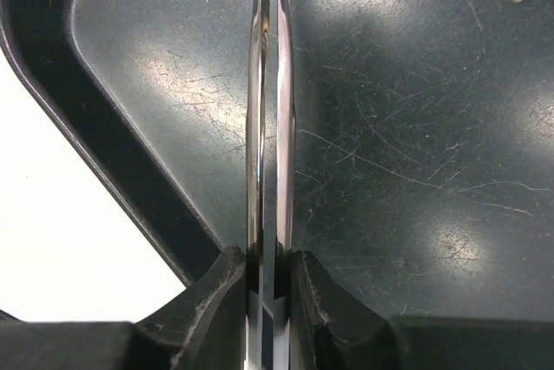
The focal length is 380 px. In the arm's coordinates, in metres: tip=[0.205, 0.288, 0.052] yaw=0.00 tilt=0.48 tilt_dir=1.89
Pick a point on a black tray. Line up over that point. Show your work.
Black tray: pixel (474, 177)
Spot straight below the gripper: (284, 212)
Offset right in the image ≈ 0.085 m
Offset up in the image ≈ 0.022 m
Image right, in the arm's axes = (cos(yaw), sin(yaw)) = (cos(0.00), sin(0.00)) = (1.000, 0.000)
Image up, in the arm's axes = (-sin(yaw), cos(yaw)) = (0.000, 1.000)
Move = offset right * image right + offset up * image up = 0.085 * (1.000, 0.000) + 0.022 * (0.000, 1.000) = (0.085, 0.022) m
New position = tip + move = (0.205, 0.288) + (0.085, 0.022) = (0.290, 0.310) m
Distance to move = sqrt(0.085^2 + 0.022^2) = 0.088 m
Already lined up (within 0.02 m)? 0.088 >= 0.02, so no
